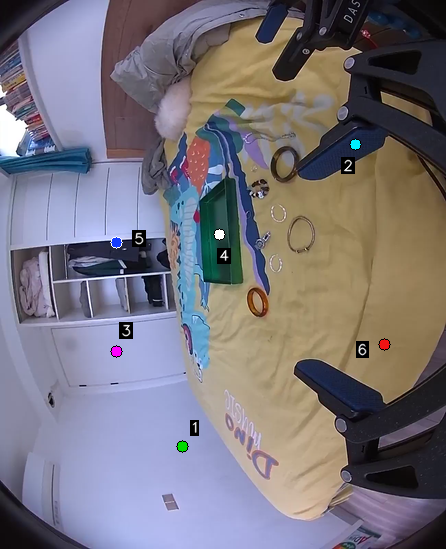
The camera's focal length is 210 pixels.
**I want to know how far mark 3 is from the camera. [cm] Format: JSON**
{"estimate_cm": 215.3}

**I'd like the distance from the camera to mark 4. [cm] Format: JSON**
{"estimate_cm": 69.1}

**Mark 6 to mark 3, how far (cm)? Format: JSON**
{"estimate_cm": 268.1}

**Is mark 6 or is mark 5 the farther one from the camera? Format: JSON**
{"estimate": "mark 5"}

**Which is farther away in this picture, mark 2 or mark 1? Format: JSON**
{"estimate": "mark 1"}

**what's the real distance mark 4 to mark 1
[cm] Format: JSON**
{"estimate_cm": 197.2}

